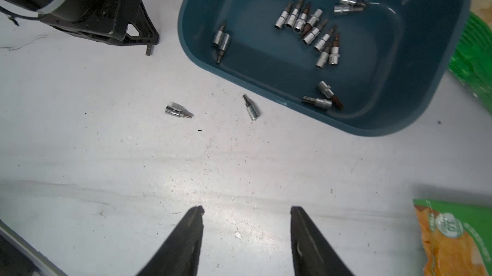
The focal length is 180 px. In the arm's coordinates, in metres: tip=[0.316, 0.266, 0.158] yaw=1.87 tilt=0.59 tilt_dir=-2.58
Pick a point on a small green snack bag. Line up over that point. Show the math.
Small green snack bag: at (452, 243)
Going straight down, the gripper lands at: (267, 167)
Offset right in the picture ≈ 0.176 m
Offset up in the picture ≈ -0.055 m
Picture right, in the arm's axes = (cos(yaw), sin(yaw)) = (cos(1.87), sin(1.87)) = (-0.295, 0.956)
Picture up, in the arm's axes = (-sin(yaw), cos(yaw)) = (-0.956, -0.295)
Move = offset right · picture right + offset up · picture up = 0.176 · (-0.295, 0.956) + (-0.055) · (-0.956, -0.295) = (0.001, 0.184) m
New position = tip + move = (0.316, 0.266) + (0.001, 0.184) = (0.317, 0.450) m
Distance to move = √(0.001² + 0.184²) = 0.184 m
Already lined up (within 0.02 m)? 0.184 ≥ 0.02, so no
